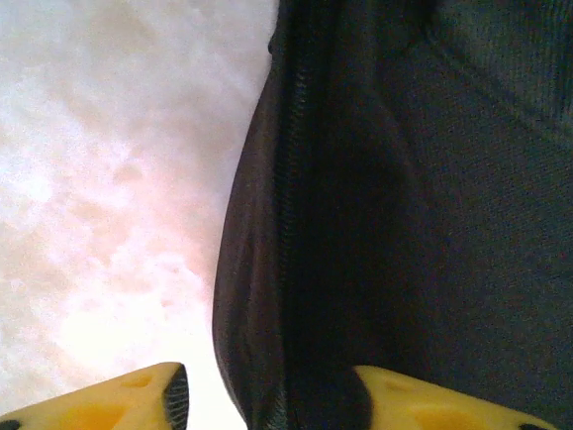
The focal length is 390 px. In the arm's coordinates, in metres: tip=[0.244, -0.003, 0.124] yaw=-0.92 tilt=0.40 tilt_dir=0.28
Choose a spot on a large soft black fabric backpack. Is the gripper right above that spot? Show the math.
Large soft black fabric backpack: pixel (407, 228)
Going straight down, the gripper lands at: (235, 289)
Gap right in the picture ~ 0.090 m
Gap up in the picture ~ 0.032 m
Picture right, in the arm's axes = (cos(yaw), sin(yaw)) = (cos(-0.92), sin(-0.92)) = (0.606, -0.796)
Picture up, in the arm's axes = (-sin(yaw), cos(yaw)) = (0.796, 0.606)
Move = gap right * picture right + gap up * picture up = 0.090 * (0.606, -0.796) + 0.032 * (0.796, 0.606) = (0.080, -0.052) m
New position = tip + move = (0.244, -0.003) + (0.080, -0.052) = (0.324, -0.055) m
Distance to move = sqrt(0.080**2 + (-0.052)**2) = 0.095 m
Lined up (within 0.02 m)? 0.095 >= 0.02, so no
